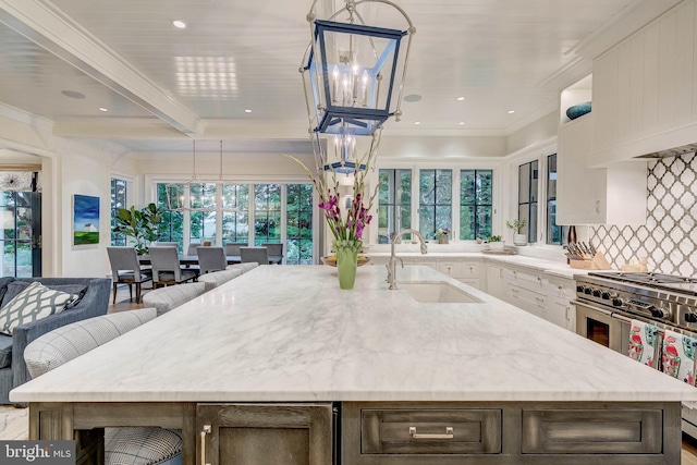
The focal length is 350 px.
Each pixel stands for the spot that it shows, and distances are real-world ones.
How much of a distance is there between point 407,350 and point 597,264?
3.03 meters

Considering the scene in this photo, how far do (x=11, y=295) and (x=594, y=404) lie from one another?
3.88 metres

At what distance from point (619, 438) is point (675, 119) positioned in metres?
2.29

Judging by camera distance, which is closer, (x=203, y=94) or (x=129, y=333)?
(x=129, y=333)

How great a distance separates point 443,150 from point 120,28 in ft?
14.2

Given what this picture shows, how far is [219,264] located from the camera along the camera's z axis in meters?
5.36

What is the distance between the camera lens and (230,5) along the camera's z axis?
2.45 meters

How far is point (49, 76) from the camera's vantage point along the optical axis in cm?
371

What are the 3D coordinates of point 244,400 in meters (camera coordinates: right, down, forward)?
(-0.24, 0.38, 0.79)

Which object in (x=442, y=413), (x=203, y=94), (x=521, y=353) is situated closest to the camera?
(x=442, y=413)

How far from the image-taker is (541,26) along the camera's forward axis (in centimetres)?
270

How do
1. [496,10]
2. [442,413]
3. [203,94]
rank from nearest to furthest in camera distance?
[442,413] < [496,10] < [203,94]

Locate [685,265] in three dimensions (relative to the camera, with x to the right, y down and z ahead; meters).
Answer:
(2.38, 0.23, 2.47)

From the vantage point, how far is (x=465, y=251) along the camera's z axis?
5.57 metres

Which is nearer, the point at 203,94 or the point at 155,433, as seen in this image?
the point at 155,433

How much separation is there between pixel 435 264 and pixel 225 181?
201 inches

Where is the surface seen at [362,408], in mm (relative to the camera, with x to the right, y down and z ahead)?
(31, 406, 808)

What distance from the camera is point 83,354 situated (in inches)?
42.4

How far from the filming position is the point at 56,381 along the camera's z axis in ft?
2.70

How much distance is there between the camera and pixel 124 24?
269 cm

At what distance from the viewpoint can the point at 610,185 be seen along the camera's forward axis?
2.85 meters

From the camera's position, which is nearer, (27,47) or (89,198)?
(27,47)

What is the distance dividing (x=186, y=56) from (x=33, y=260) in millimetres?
5605
